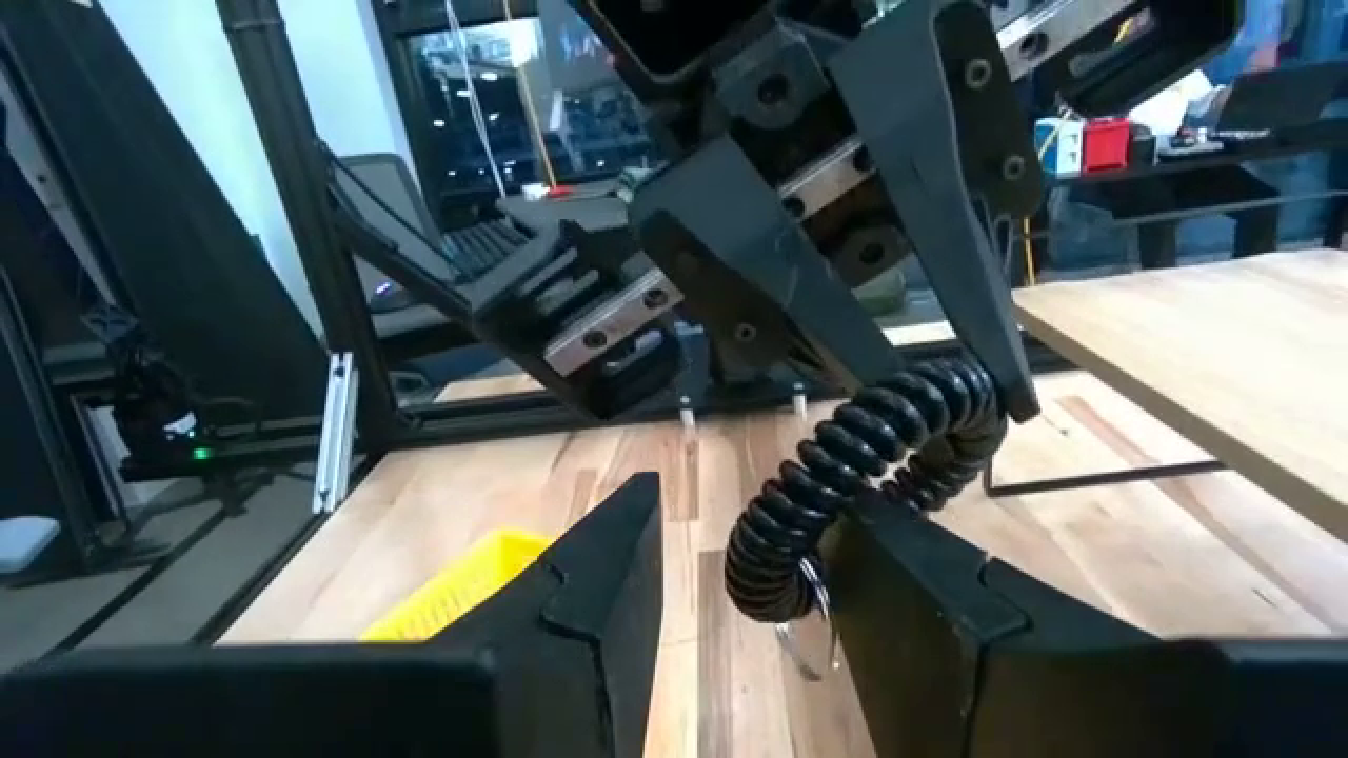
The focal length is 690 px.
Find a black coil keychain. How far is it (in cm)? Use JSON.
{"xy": [929, 411], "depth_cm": 9.7}
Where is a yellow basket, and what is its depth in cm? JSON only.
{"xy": [502, 554], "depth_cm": 40.2}
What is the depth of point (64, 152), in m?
2.268
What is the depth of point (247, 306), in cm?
295.5
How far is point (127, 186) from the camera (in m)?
2.489
